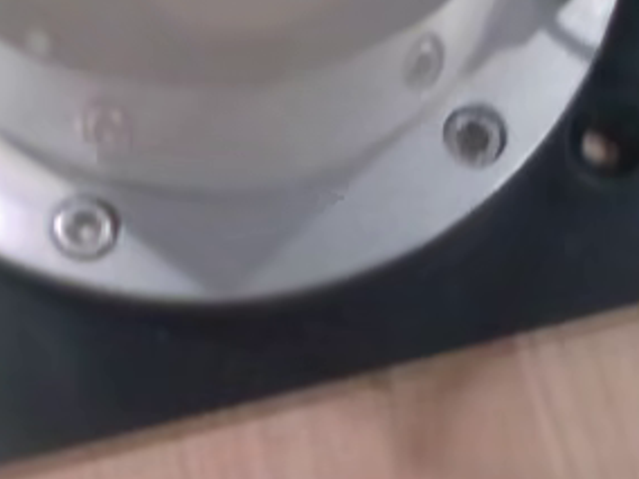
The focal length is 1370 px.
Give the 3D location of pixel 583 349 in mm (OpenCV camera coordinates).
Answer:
(39, 16, 201)

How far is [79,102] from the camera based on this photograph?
0.17 metres

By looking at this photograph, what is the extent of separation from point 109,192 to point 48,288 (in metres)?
0.02

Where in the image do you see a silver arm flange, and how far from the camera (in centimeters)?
[145, 122], 17.0 centimeters

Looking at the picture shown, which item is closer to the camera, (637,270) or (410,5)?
(410,5)

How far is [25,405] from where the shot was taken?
0.19 metres

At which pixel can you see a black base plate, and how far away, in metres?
(307, 331), 0.194 metres

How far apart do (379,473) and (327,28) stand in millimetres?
74

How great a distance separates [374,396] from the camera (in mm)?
197

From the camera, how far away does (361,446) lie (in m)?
0.20

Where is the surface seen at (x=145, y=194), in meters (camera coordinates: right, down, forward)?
(-0.023, -0.006, 0.183)

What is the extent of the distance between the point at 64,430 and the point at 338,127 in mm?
56

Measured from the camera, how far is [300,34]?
14.4cm

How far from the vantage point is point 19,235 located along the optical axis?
0.594ft

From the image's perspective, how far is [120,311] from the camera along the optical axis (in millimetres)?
192

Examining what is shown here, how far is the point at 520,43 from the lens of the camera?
194 millimetres

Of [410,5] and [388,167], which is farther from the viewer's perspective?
[388,167]

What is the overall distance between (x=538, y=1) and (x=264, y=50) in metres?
0.06
